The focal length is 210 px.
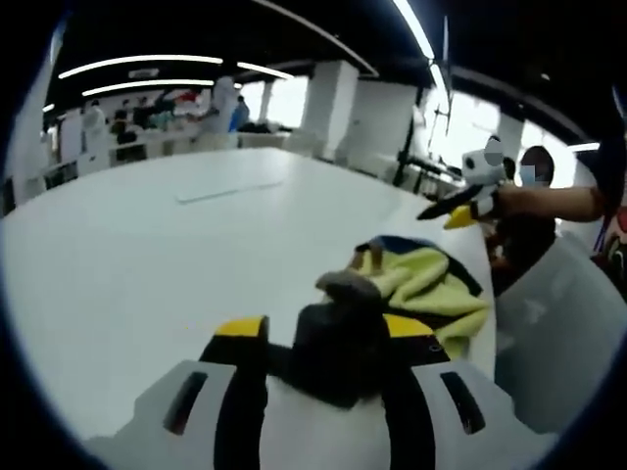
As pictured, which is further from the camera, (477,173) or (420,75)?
(420,75)

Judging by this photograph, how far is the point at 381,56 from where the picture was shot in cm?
285.4

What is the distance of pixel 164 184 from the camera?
42.3cm

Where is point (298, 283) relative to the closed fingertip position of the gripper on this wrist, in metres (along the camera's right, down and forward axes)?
(-0.024, 0.010, 0.105)

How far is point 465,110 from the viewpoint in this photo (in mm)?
2988

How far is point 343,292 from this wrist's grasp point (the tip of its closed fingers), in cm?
2.7

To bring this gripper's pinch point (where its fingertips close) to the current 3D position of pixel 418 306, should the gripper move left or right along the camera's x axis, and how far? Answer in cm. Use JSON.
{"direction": "right", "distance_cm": 8.9}

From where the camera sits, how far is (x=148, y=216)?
27.9 centimetres

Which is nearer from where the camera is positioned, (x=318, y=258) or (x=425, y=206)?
(x=318, y=258)

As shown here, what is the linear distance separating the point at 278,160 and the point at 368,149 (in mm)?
3982

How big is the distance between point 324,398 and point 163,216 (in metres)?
0.364

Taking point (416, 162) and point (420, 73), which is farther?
point (420, 73)

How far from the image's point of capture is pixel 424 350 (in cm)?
7.2

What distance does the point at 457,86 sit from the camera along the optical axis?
2870 millimetres

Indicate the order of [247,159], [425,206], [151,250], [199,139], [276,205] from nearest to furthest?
1. [151,250]
2. [276,205]
3. [425,206]
4. [247,159]
5. [199,139]

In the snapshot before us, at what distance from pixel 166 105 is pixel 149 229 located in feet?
19.383

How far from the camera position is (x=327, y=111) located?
3719mm

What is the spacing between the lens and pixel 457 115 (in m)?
3.116

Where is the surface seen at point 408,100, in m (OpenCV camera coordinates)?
(1.863, -2.797, 3.585)

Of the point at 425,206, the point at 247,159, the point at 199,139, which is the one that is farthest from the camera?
the point at 199,139

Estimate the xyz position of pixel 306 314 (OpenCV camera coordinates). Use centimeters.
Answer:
(-1.1, 5.9, 13.7)

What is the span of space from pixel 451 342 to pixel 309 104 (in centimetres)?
475.3

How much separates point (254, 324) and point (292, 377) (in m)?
0.073

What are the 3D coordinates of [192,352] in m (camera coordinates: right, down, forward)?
(-0.106, 0.100, 0.124)

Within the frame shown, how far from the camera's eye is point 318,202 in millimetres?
476

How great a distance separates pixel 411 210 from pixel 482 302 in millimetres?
454

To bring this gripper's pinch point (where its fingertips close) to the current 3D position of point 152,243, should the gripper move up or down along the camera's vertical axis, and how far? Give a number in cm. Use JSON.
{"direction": "up", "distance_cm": 3.1}
